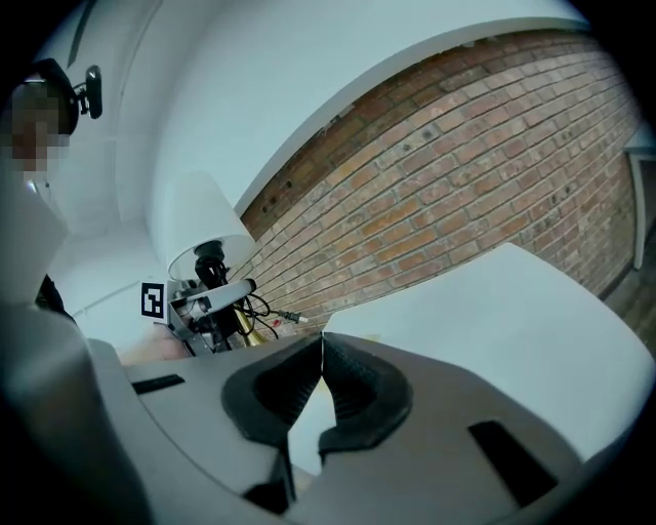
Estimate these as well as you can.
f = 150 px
The surface at <387, 250> is how far from the camera in inches? No need to be exact. Reply in plain English.
The range from the camera to the surface at <387, 250> is 22 inches.
what is distance between the surface at <418, 164> and the surface at <453, 354>
(Unit: inches) No need to be exact. Reply in plain English.
The distance from the surface at <418, 164> to the surface at <453, 354> is 21 inches.
Let me know the depth of the surface at <428, 136>. (Unit: inches) No need to be exact. Reply in plain English.
Seen from the camera, the surface at <428, 136> lies at a depth of 15 inches.
If I drew a straight line from the surface at <387, 250> to the surface at <446, 219>, how long would it be in inches? No need to be exact. Reply in plain English.
The distance of the surface at <387, 250> from the surface at <446, 219> is about 9 inches.
Along the viewing direction, how far away is the surface at <446, 219> in inches? No need to be exact. Reply in plain English.
The image puts the surface at <446, 219> at a depth of 17 inches.
whats closer to the camera the surface at <453, 354> or the surface at <334, 236>
Reply in plain English.
Of the surface at <334, 236> and the surface at <453, 354>, the one nearer the lens is the surface at <453, 354>.
